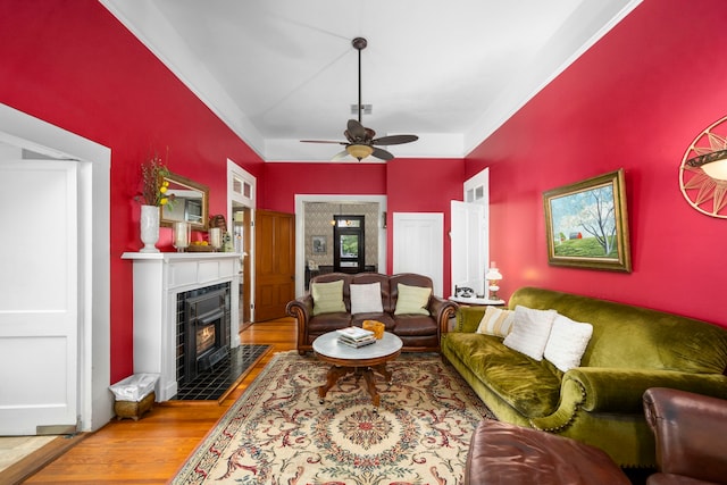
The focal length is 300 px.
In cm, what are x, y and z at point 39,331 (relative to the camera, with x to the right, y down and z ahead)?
(-221, 60, 205)

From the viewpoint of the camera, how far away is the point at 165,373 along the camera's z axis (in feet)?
8.54

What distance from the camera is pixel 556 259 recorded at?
114 inches

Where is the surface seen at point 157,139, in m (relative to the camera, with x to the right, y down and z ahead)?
(-1.90, -0.95, 2.76)

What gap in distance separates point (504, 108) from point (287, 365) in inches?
167

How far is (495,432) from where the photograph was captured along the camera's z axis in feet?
4.92

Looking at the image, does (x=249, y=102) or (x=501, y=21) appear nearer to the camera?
(x=501, y=21)

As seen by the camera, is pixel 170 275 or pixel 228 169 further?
pixel 228 169

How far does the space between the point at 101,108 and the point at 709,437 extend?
384 cm

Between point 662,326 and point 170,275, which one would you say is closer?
point 662,326

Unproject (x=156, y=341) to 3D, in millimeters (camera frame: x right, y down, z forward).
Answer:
(-1756, 837, 2539)

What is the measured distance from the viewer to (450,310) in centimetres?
357

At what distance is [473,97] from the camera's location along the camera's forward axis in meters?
4.19

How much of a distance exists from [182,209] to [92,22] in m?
1.54

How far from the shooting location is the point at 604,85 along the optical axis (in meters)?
2.37

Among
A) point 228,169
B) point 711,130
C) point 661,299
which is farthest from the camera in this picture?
point 228,169

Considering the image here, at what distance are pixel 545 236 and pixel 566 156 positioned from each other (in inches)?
31.5

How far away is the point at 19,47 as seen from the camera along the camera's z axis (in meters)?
1.65

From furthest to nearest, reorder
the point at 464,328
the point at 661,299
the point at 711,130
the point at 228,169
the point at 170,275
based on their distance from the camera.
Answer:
the point at 228,169, the point at 464,328, the point at 170,275, the point at 661,299, the point at 711,130

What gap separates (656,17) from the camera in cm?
196

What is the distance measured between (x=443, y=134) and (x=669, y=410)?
5061mm

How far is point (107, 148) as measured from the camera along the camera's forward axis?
7.23 ft

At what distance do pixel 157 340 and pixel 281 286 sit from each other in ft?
10.6
